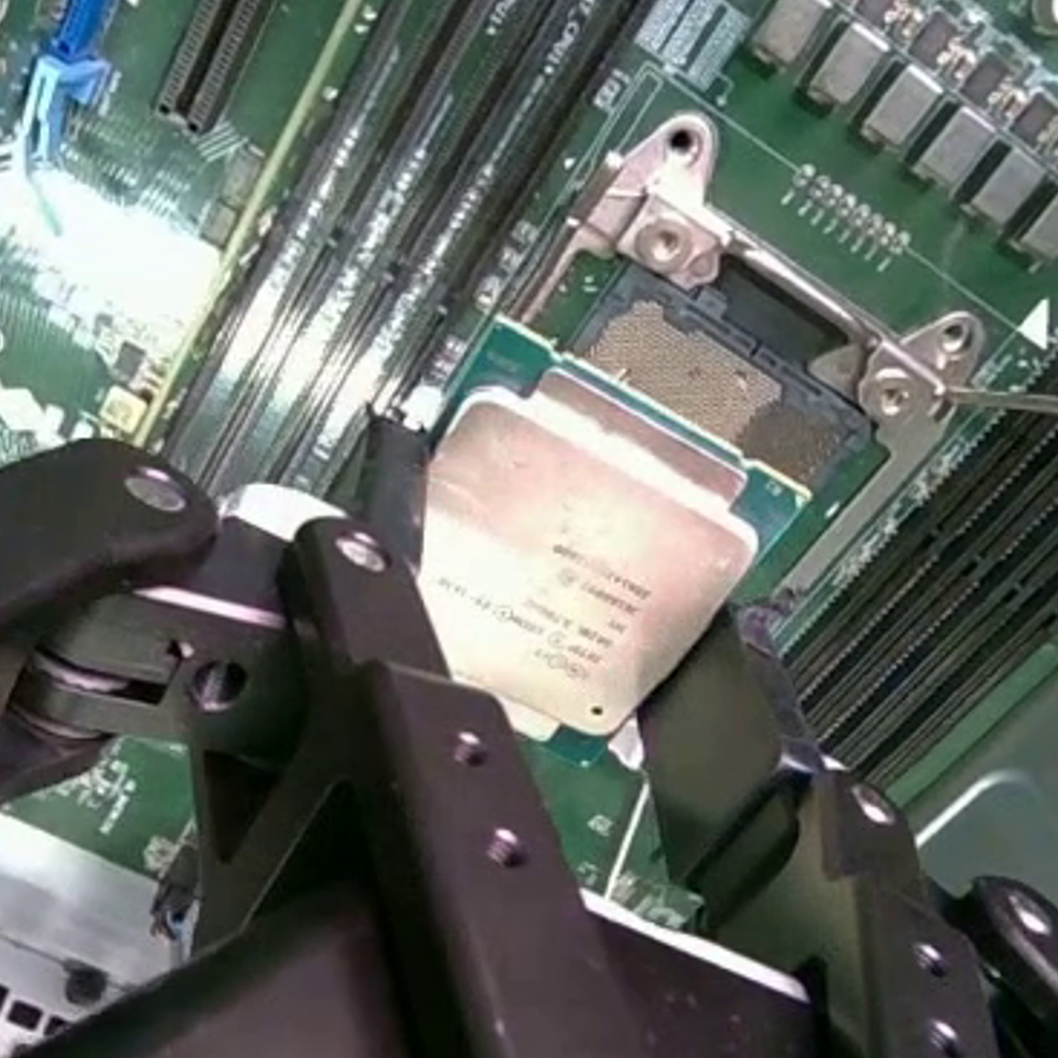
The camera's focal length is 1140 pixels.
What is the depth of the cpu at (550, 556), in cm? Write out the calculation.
True size ≈ 4.2 cm
Opposite edges: (429, 466), (681, 654)
Size in pixels = √((681 - 429)² + (654 - 466)²) = 314 px
Distance from the camera = focal length × true size / size in pixels = 1140 × 4.2 / 314 = 15.2 cm
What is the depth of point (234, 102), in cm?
17.4
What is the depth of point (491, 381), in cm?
14.1
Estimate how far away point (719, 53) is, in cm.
16.8
